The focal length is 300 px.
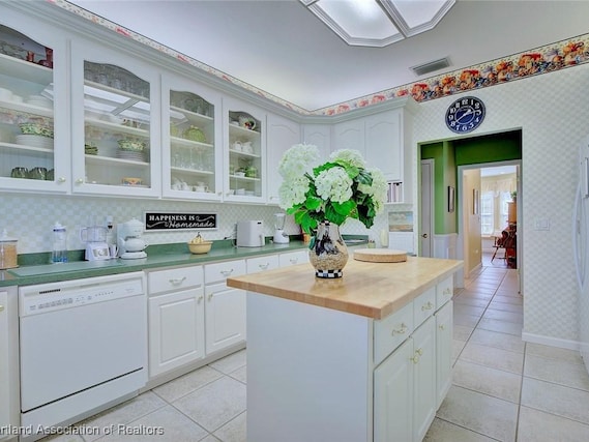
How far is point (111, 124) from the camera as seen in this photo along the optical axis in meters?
2.33

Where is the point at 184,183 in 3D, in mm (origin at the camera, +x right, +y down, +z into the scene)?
(-993, -338, 2786)

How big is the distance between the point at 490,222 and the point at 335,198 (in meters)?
10.8

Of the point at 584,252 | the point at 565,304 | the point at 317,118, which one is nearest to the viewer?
the point at 584,252

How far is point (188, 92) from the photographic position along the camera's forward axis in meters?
2.76

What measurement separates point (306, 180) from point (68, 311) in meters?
1.58

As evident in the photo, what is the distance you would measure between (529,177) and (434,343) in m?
2.27

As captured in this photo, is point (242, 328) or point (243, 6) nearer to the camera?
point (243, 6)

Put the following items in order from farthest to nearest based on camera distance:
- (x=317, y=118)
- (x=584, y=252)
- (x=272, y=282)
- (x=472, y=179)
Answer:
(x=472, y=179)
(x=317, y=118)
(x=584, y=252)
(x=272, y=282)

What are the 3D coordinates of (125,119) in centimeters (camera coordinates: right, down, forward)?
(-132, -79, 241)

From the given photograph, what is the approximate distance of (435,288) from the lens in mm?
1613

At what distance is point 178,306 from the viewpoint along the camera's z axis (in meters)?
2.29

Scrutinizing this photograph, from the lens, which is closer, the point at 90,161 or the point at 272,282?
the point at 272,282

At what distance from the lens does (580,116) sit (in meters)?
2.61

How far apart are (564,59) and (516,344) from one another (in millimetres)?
2714

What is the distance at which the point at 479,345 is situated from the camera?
109 inches

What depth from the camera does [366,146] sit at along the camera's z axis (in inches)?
146

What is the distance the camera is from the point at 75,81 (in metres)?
2.09

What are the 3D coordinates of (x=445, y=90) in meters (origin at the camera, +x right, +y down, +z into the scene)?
(1.74, -1.50, 3.39)

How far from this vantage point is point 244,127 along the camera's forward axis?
328cm

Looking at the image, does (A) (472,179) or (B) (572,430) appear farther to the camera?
(A) (472,179)

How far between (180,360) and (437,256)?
13.4 feet

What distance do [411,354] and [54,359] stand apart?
190 cm
